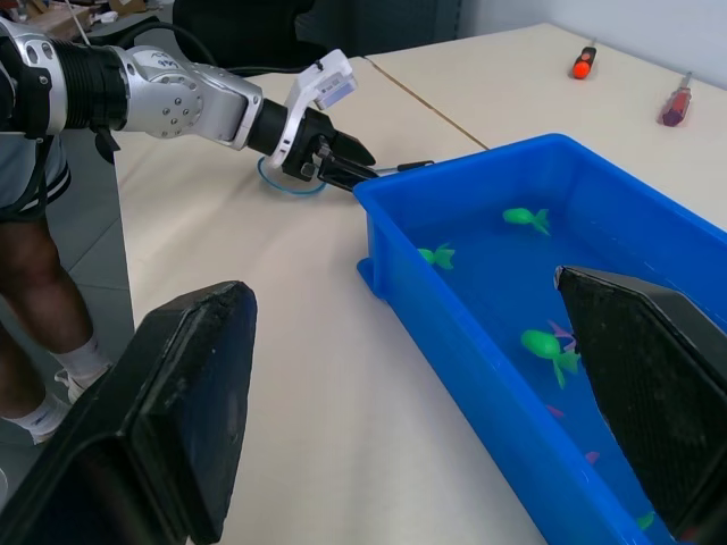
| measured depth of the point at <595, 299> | 8.5 cm. |
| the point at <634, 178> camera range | 33.1 cm. |
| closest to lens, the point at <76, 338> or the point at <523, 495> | The point at <523, 495>. |
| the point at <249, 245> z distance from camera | 38.7 cm. |
